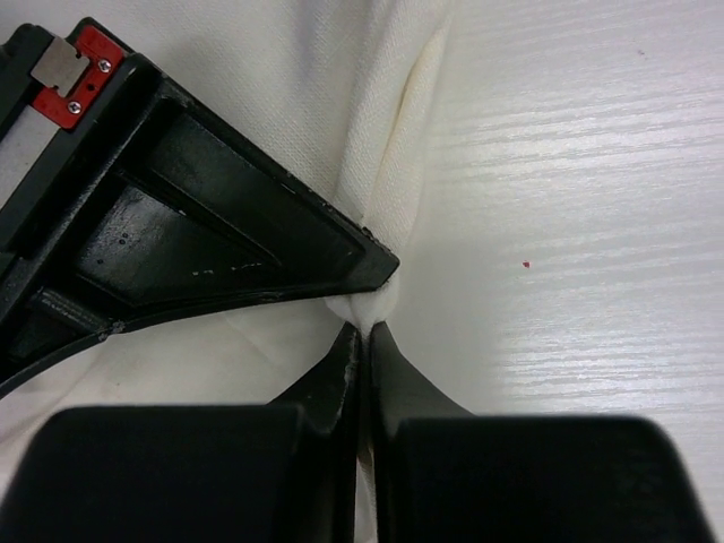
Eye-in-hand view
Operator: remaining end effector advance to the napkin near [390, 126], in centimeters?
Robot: 5.1 centimeters
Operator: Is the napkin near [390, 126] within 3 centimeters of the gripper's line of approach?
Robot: nope
